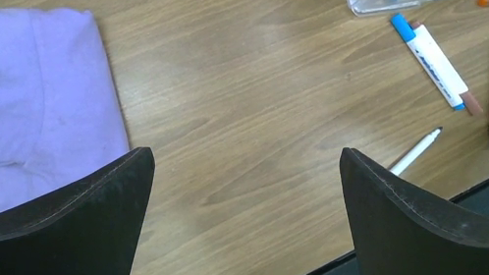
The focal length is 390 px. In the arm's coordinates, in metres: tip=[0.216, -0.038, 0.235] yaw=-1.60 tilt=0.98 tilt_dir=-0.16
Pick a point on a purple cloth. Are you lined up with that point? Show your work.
Purple cloth: pixel (33, 117)
Going straight down, the gripper lands at: (212, 148)
Error right in the picture ≈ -0.145 m
Error up in the picture ≈ 0.027 m
Picture right, in the arm's axes = (cos(yaw), sin(yaw)) = (cos(-1.60), sin(-1.60)) = (-0.029, -1.000)
Picture up, in the arm's axes = (-sin(yaw), cos(yaw)) = (1.000, -0.029)
Move = error right * picture right + error up * picture up = -0.145 * (-0.029, -1.000) + 0.027 * (1.000, -0.029) = (0.031, 0.144) m
Target = tip + move = (0.216, -0.038) + (0.031, 0.144) = (0.247, 0.106) m
Length of the move = sqrt(0.031^2 + 0.144^2) = 0.147 m
Lined up (within 0.02 m)? 0.147 >= 0.02, so no
